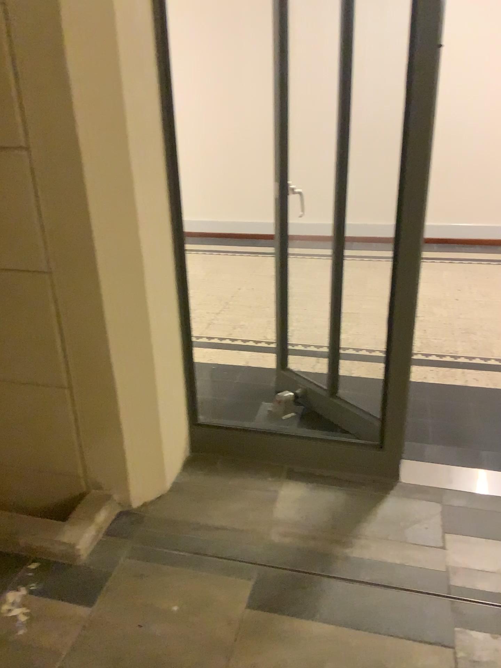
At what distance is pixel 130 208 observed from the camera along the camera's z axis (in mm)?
1777

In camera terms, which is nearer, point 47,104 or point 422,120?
point 47,104

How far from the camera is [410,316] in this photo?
1.95 metres

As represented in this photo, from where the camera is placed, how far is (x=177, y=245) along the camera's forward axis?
2.06 metres

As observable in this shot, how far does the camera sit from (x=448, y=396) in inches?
111

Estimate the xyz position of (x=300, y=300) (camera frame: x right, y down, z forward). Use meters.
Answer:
(0.30, -0.16, 3.29)

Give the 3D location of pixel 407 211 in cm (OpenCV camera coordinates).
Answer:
(53, -39, 185)

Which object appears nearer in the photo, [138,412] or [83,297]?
[83,297]

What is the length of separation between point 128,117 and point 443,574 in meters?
1.74

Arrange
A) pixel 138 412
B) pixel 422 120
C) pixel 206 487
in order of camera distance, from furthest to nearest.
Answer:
pixel 206 487 > pixel 138 412 > pixel 422 120

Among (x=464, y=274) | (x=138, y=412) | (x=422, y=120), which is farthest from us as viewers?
(x=464, y=274)

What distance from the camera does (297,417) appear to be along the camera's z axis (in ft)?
8.55

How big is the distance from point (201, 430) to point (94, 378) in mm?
694

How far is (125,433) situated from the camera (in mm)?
2004

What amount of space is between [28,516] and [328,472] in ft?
3.84

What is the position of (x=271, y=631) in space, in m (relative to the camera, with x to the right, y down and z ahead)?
(0.06, 0.88, 1.60)

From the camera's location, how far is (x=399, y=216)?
1870 millimetres

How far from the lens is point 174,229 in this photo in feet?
6.66

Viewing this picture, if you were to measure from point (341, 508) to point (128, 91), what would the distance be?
5.29 ft

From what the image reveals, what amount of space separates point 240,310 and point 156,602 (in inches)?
105

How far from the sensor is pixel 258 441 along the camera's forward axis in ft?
7.76

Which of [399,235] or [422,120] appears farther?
[399,235]

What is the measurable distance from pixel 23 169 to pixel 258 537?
145 cm
